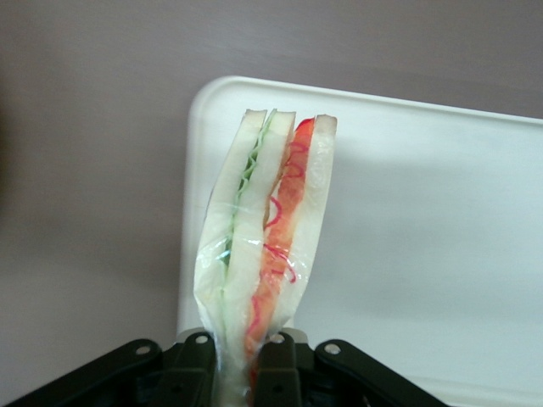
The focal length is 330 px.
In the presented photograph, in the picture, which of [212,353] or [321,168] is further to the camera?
[321,168]

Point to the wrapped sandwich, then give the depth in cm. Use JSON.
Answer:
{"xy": [267, 246], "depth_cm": 12.8}

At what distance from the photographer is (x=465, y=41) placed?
0.755 feet

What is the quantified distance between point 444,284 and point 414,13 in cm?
21.6

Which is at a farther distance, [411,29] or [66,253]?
[66,253]

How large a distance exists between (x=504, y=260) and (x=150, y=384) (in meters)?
0.29

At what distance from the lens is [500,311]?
0.952 feet

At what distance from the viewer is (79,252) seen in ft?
0.96

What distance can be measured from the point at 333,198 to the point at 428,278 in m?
0.11

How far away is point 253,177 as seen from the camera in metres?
0.14

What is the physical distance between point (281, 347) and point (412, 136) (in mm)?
200

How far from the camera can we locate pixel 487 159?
25.2 cm

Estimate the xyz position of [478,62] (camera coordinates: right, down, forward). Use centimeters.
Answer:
(14.6, -10.4, 23.4)

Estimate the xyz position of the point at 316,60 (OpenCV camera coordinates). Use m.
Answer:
(0.031, -0.107, 0.239)

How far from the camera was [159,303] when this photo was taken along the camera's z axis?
1.000ft

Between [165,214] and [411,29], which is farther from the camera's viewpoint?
[165,214]

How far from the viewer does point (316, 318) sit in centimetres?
30.0

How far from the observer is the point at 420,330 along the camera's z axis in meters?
0.30
